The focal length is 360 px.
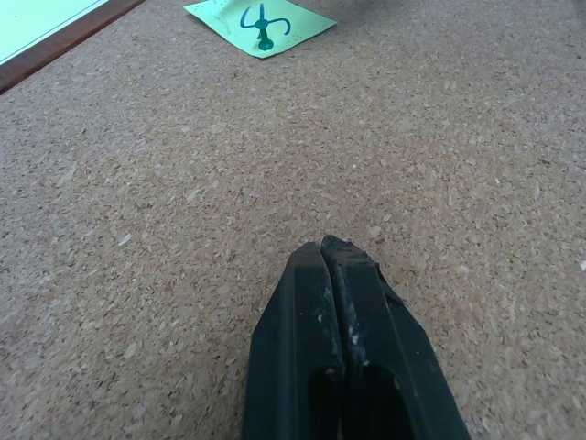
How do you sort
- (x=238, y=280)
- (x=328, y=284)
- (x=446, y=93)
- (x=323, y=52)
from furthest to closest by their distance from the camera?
1. (x=323, y=52)
2. (x=446, y=93)
3. (x=238, y=280)
4. (x=328, y=284)

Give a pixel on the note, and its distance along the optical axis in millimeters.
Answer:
(262, 24), 192 millimeters

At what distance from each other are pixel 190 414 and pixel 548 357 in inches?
3.42

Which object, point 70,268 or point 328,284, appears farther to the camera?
point 70,268

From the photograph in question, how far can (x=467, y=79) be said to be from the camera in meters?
0.154

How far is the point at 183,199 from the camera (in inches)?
4.75

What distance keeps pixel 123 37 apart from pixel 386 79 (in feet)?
0.470

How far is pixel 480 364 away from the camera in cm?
8.6

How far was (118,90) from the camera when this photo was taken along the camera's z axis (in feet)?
0.529

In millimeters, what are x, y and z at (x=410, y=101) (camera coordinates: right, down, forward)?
(48, -50, 147)

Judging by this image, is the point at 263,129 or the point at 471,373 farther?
the point at 263,129

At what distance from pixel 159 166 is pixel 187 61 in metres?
0.072

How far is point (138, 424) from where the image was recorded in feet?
0.270

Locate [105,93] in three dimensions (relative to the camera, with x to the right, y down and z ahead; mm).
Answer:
(-85, -59, 160)

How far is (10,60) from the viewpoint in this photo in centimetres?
17.7

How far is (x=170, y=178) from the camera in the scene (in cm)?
12.7

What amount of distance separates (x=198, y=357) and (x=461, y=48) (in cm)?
17.7

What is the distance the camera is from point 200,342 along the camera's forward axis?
9.2 centimetres
